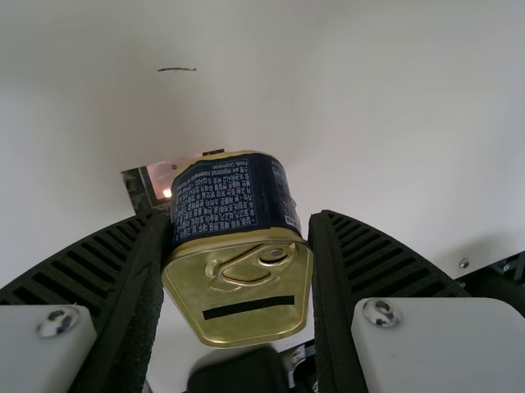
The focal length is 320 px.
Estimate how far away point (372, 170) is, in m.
0.269
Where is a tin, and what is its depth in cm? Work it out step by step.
Pixel: (254, 319)
Opposite edges: (237, 151), (237, 346)
Apparent size = 346 - 151 = 195 px
True size ≈ 8.4 cm
Depth = focal length · true size / apparent size = 320 · 8.4 / 195 = 13.8 cm
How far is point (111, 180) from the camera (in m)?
0.206
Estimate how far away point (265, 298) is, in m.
0.127
